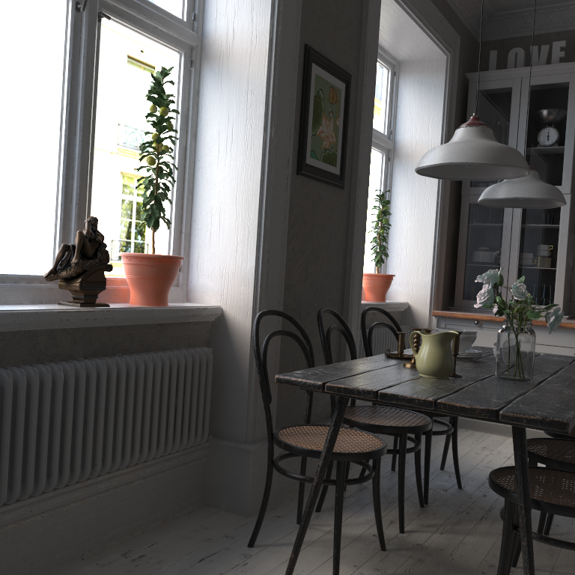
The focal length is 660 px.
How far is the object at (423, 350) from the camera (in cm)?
254.9
